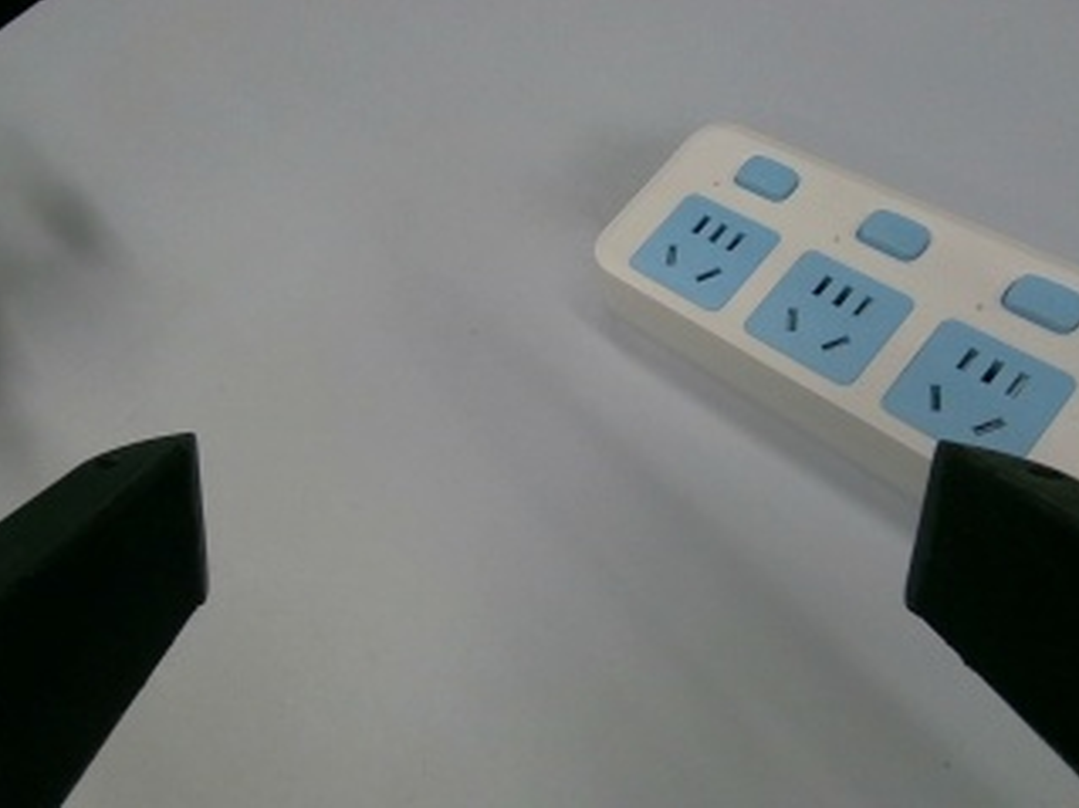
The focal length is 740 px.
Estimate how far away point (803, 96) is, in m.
0.276
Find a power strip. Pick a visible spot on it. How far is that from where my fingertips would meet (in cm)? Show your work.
Where the fingertips would meet: at (537, 444), depth ≈ 11.2 cm
Power strip: at (911, 333), depth ≈ 19.9 cm
Forward = object depth - fingertip depth = 19.9 - 11.2 = 8.7 cm
Right of the fingertips ≈ 10.9 cm
Down from the fingertips ≈ -2.5 cm
Total distance = √(forward² + right² + down²) = √(8.7² + 10.9² + (-2.5)²) = 14.2 cm
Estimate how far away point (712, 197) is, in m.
0.235
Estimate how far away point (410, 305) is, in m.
0.284
